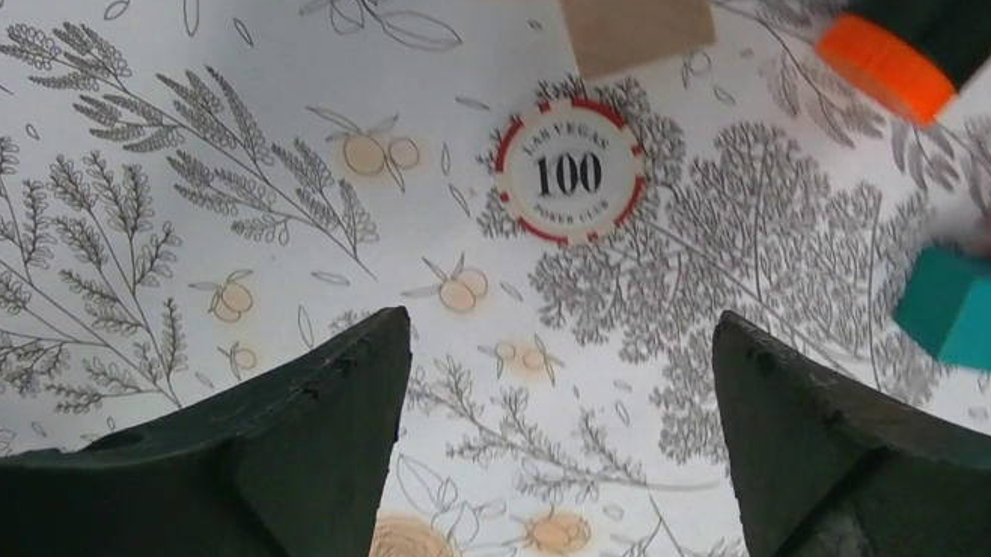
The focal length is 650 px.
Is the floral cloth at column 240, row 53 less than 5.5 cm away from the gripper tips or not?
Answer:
No.
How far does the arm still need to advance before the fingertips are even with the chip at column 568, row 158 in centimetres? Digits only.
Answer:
4.9
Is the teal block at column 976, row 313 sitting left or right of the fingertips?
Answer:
right
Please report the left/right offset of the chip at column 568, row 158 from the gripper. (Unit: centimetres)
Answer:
right: 0.3
